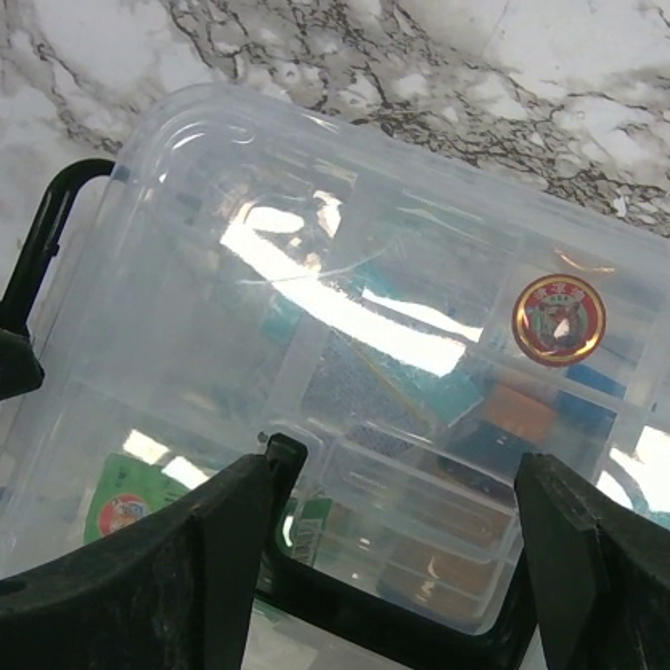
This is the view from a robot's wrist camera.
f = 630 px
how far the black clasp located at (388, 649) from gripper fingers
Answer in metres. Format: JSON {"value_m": 0.045}
